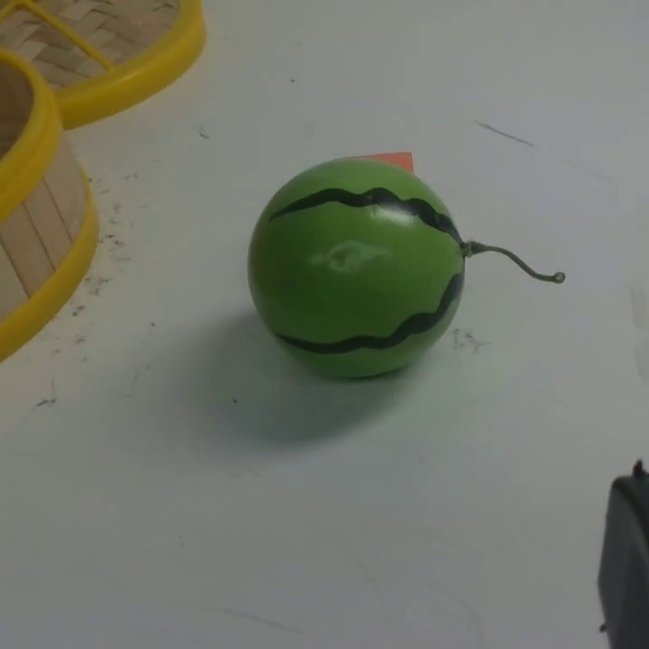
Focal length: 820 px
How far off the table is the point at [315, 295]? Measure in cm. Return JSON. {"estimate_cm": 5.3}
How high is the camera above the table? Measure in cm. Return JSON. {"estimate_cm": 21.6}
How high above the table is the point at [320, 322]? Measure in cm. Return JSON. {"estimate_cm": 4.5}
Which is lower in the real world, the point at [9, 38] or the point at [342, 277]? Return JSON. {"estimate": "point at [9, 38]"}
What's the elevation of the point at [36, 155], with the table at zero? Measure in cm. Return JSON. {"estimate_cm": 6.0}
